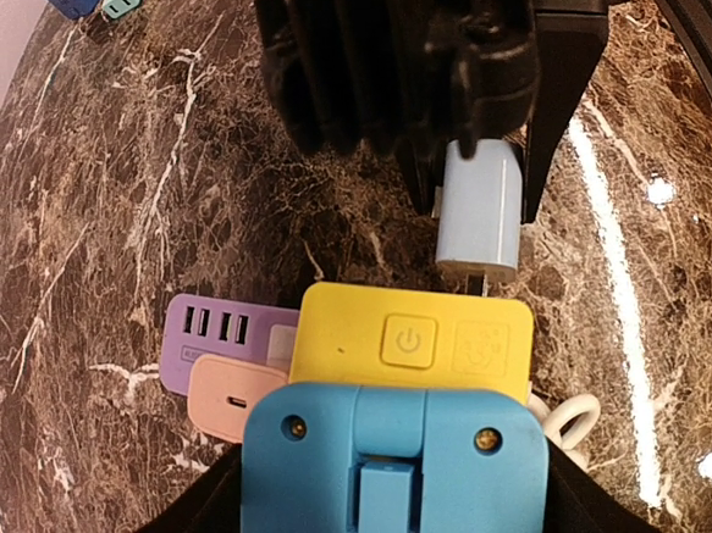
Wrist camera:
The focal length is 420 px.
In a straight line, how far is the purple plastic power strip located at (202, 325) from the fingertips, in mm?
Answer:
Roughly 123mm
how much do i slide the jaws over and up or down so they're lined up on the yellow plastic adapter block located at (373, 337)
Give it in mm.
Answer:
4mm left; 26mm up
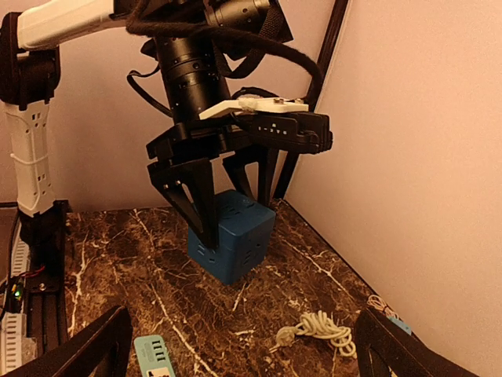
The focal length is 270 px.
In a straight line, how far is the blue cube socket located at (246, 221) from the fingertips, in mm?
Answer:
Roughly 131mm
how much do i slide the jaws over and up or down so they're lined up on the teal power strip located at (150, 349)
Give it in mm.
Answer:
146mm left; 292mm down
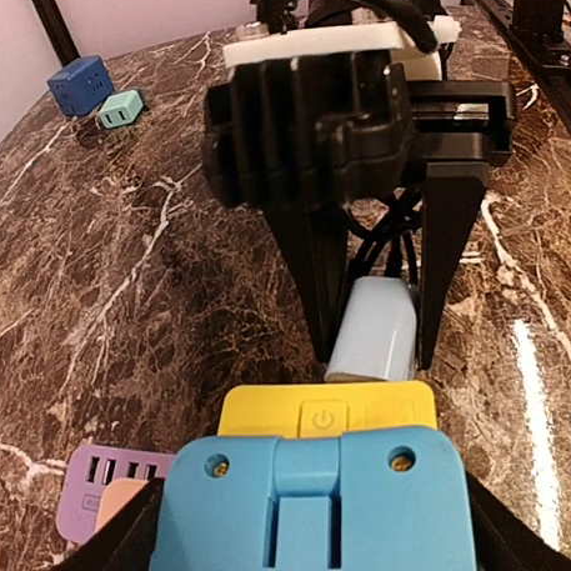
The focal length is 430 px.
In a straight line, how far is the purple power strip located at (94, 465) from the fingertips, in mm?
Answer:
Roughly 164mm
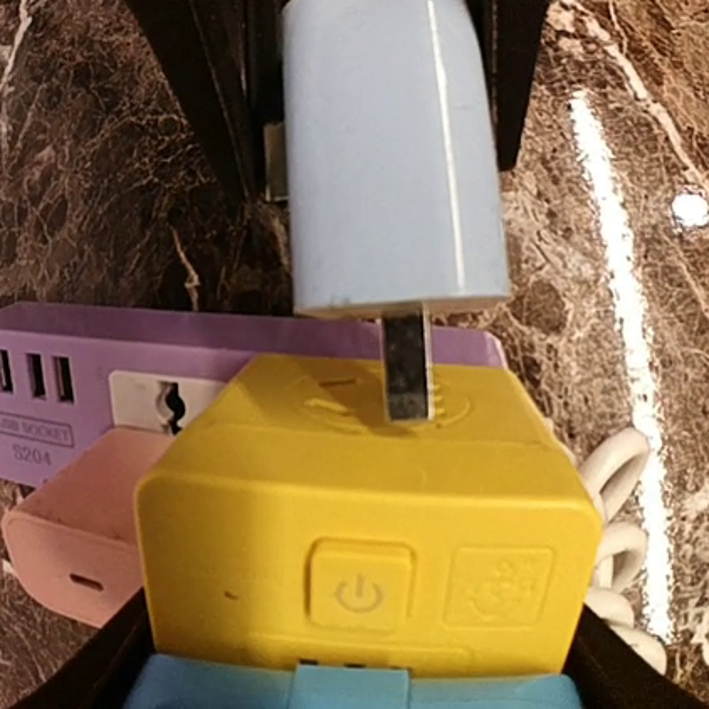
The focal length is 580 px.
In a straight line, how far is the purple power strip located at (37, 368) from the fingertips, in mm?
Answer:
Roughly 105mm
